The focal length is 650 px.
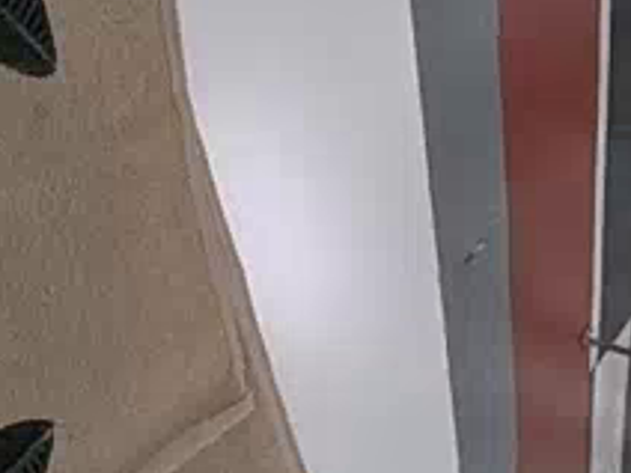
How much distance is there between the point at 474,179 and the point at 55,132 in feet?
6.551

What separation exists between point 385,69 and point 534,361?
2687 mm

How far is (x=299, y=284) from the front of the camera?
473 millimetres

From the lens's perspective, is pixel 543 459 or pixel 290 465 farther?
pixel 543 459

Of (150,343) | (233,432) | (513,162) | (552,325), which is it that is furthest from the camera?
(552,325)

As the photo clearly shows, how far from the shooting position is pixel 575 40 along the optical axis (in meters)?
2.558

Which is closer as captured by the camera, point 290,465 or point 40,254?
point 40,254

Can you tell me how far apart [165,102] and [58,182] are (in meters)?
0.075

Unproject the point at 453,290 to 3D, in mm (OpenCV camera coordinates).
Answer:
(482, 188, 2250)

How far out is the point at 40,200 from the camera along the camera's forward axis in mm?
320

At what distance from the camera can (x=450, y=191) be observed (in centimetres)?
210.8

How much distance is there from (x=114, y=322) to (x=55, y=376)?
4.1 centimetres

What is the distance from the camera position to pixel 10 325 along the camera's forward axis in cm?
31.4

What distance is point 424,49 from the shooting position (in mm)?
1849

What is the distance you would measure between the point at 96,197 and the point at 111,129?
0.037 m

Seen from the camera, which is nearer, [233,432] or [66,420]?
[66,420]

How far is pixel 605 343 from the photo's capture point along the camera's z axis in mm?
3403

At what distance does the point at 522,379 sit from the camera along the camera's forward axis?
2.864 metres

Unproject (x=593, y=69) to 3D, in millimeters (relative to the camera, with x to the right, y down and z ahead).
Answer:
(1175, -704, 2722)

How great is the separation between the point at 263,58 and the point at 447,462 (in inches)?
19.71

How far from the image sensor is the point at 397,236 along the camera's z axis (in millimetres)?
548

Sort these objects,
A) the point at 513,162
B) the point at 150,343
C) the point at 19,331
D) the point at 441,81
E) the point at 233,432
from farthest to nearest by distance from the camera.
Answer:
the point at 513,162, the point at 441,81, the point at 233,432, the point at 150,343, the point at 19,331

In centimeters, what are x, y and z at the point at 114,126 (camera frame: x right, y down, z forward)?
(-10.6, -5.8, 34.1)
